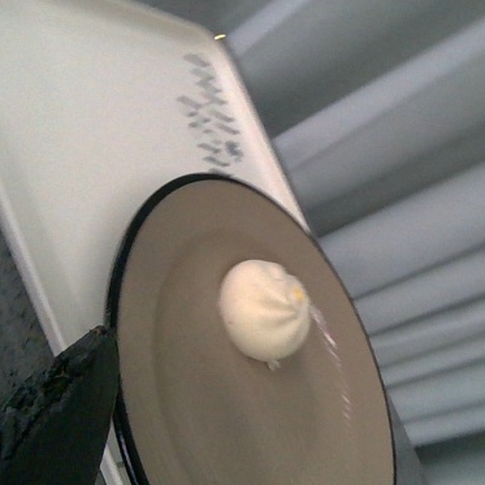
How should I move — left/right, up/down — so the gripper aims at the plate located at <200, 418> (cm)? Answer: 4.4 cm left, then 12.9 cm down
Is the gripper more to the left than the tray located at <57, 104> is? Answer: no
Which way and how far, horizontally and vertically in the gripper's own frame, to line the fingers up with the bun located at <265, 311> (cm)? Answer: 1.5 cm left, then 10.6 cm down
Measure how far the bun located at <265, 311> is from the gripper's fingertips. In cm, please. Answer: 17.6 cm
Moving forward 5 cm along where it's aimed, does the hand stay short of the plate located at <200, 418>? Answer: yes
